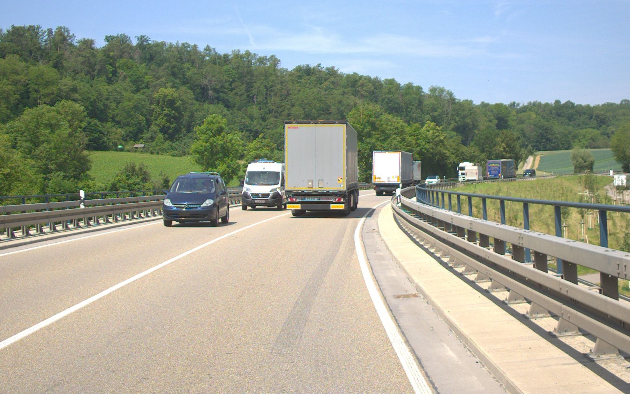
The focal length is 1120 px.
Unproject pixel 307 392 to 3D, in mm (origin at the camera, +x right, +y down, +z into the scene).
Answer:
(-39, 1401, 7970)

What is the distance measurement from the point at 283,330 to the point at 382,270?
7798mm

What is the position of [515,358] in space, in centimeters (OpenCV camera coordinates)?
(161, 130, 895)

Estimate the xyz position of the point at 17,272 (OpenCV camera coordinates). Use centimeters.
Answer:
(-475, 126, 1807)

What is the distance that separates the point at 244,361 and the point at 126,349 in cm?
123

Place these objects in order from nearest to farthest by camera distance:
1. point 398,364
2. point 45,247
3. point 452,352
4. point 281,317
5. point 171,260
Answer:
point 398,364
point 452,352
point 281,317
point 171,260
point 45,247

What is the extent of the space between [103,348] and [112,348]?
85 mm

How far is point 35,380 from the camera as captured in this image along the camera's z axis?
8.36 meters

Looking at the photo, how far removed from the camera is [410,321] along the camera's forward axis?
12000 millimetres

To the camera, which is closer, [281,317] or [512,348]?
[512,348]

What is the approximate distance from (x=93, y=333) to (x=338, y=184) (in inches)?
1348

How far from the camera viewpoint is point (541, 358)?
8850mm

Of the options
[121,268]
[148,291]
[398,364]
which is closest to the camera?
[398,364]

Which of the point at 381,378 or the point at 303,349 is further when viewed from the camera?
the point at 303,349

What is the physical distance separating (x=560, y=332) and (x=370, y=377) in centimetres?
208

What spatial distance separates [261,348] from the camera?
32.6 ft

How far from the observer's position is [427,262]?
19036 millimetres

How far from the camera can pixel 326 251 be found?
77.5 ft

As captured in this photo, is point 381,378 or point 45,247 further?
point 45,247

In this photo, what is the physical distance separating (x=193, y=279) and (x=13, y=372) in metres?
8.18

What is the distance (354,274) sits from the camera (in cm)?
1785

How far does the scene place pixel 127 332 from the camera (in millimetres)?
10932

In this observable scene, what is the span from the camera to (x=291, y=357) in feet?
31.6
